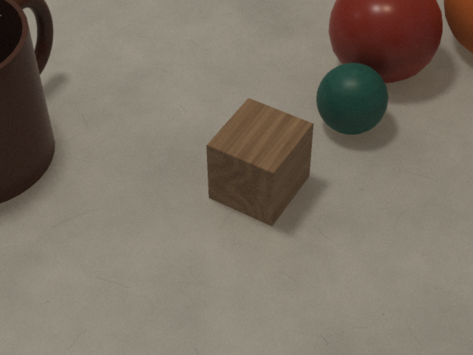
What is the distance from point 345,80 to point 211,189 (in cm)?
10.0

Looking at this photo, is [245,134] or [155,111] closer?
[245,134]

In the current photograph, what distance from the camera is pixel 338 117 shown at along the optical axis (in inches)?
19.60

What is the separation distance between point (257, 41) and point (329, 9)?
63 mm

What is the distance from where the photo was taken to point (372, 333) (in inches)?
16.72

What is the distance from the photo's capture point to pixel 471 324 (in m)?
0.428

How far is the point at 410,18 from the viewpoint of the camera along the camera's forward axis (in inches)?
19.97

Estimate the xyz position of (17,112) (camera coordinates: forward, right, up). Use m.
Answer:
(0.456, -0.117, 0.035)

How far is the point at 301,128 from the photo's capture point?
0.464m

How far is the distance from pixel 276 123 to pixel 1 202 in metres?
0.163

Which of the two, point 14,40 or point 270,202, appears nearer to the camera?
point 270,202

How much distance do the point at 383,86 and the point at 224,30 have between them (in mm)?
141

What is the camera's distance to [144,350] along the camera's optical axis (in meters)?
0.419

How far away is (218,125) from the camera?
528 millimetres

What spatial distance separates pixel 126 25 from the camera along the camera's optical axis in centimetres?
59.8

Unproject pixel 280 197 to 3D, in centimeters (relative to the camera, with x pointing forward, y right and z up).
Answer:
(46.5, 2.4, -1.1)

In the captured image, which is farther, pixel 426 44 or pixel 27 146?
pixel 426 44
